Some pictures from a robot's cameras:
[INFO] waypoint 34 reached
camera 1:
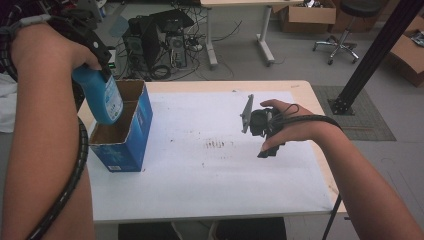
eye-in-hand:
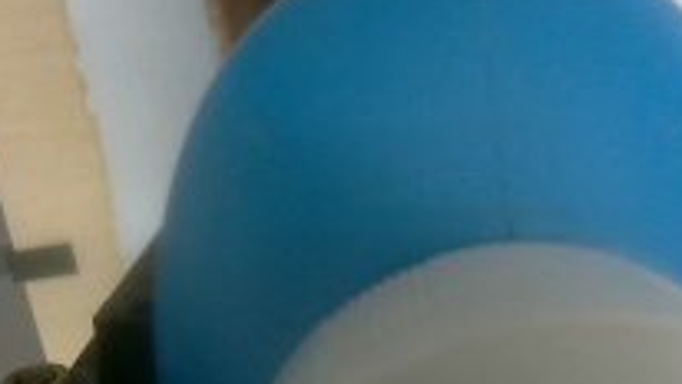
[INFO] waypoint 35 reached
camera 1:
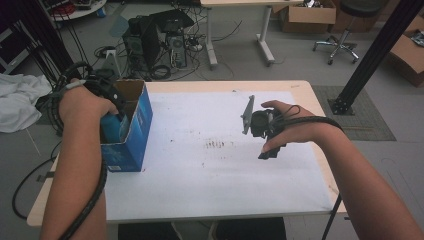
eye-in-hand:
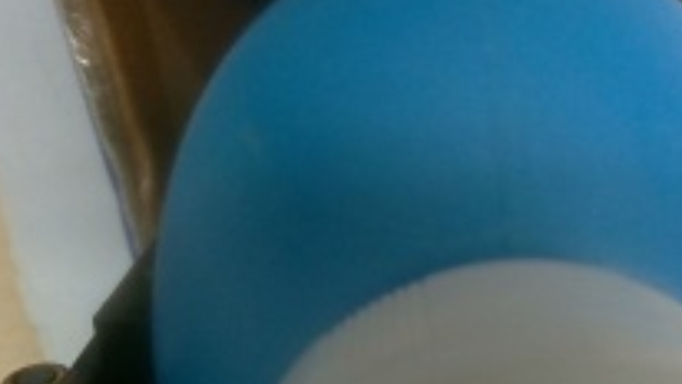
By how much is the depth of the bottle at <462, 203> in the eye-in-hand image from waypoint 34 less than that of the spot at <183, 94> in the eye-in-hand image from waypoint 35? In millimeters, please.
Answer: 70 mm
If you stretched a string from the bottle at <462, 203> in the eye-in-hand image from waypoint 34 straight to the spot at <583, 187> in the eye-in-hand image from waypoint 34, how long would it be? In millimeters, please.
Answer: 15 mm
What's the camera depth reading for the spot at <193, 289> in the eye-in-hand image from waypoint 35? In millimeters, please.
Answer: 90 mm
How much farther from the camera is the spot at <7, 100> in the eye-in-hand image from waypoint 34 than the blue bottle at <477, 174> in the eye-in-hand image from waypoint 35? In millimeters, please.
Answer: 374 mm
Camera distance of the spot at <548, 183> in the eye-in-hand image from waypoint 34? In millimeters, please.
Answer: 83 mm
